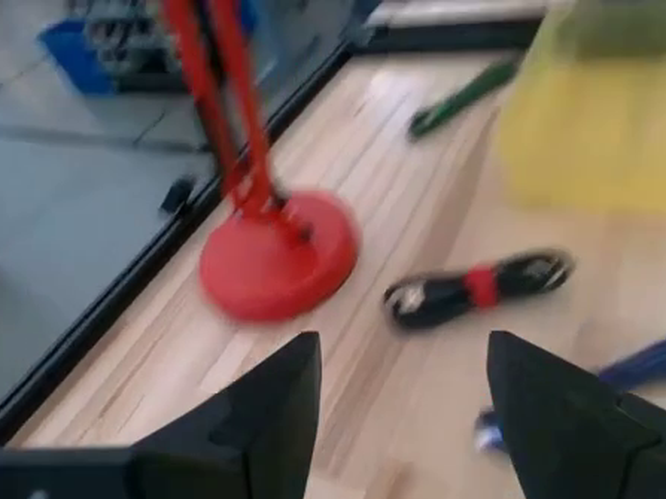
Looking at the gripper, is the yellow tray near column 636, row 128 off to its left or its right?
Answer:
right
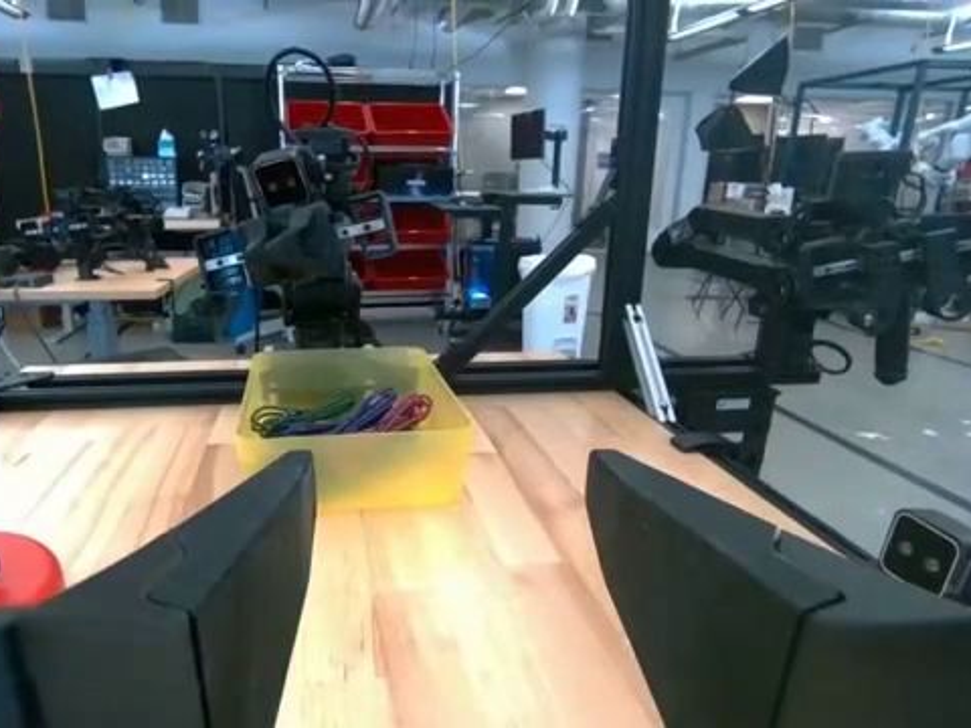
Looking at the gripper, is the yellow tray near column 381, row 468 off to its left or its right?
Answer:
left
